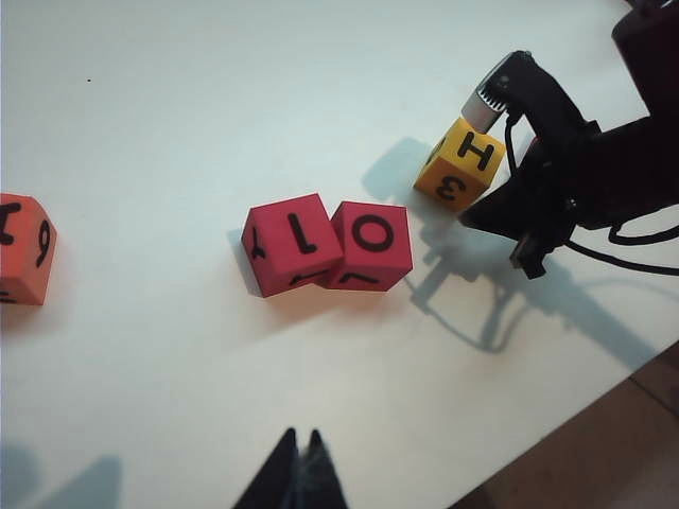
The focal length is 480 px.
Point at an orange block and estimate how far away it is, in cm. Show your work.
Position in the image: (27, 230)
Edge pixels: (28, 196), (28, 303)
Size in the image = 303 − 196 = 107 px
Physical size ≈ 6.6 cm
Depth = focal length × physical size / size in the image = 480 × 6.6 / 107 = 29.6 cm
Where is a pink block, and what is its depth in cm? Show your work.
Position in the image: (289, 239)
Edge pixels: (248, 257), (331, 226)
Size in the image = √((331 − 248)² + (257 − 226)²) = 89 px
Physical size ≈ 6.4 cm
Depth = focal length × physical size / size in the image = 480 × 6.4 / 89 = 34.5 cm
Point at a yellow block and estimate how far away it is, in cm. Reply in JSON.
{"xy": [460, 167], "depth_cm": 39.1}
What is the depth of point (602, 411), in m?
1.289
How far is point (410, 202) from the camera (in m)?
0.424
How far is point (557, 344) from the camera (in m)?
0.413
